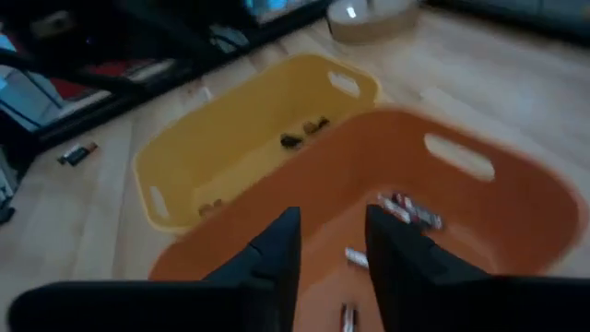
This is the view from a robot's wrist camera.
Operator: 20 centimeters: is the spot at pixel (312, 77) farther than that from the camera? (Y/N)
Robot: Y
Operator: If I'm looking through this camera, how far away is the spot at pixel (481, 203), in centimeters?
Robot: 18.4 centimeters
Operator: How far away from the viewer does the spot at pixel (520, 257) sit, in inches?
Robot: 6.6 inches
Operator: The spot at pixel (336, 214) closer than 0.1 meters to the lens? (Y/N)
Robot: N
